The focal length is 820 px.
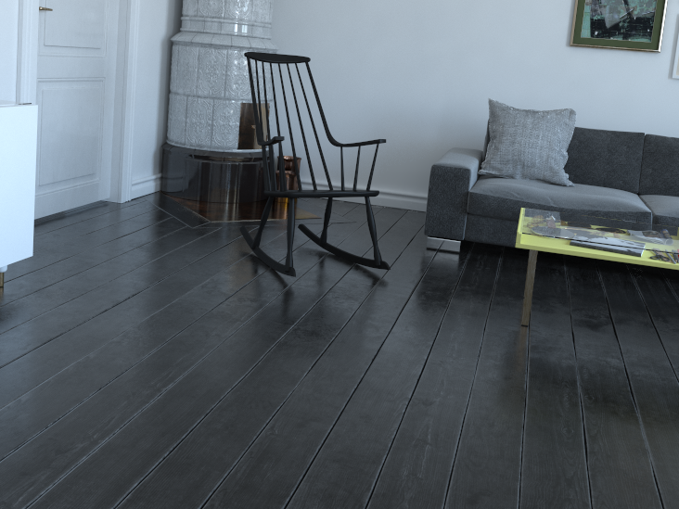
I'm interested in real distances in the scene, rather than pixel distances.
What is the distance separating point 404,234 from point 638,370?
2.10m

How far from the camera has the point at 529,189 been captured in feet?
14.8

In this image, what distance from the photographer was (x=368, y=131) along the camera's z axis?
5673 mm

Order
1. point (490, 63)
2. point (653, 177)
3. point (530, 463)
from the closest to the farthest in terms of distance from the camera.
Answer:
point (530, 463), point (653, 177), point (490, 63)

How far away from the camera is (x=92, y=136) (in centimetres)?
475

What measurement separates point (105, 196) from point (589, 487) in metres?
3.65

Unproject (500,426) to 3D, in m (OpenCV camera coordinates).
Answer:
(0.47, 0.50, 2.44)

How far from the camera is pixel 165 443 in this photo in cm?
217

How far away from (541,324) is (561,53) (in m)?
2.51

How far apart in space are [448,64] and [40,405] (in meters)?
3.89

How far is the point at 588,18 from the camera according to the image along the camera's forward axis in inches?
203

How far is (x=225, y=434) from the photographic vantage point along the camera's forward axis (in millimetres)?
2248

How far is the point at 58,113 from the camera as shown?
14.4 ft

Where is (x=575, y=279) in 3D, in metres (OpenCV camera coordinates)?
(1.21, 0.12, 4.21)

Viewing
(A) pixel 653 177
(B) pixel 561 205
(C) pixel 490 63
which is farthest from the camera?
(C) pixel 490 63

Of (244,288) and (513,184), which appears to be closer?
(244,288)

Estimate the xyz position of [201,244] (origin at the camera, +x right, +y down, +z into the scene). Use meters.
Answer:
(-0.71, -0.06, 4.23)

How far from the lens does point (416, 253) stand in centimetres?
445

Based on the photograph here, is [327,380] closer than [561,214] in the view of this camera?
Yes

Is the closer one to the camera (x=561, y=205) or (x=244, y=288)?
(x=244, y=288)

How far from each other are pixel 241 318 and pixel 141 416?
91 cm

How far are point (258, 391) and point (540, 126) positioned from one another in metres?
2.92

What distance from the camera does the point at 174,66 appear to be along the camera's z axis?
5304 mm
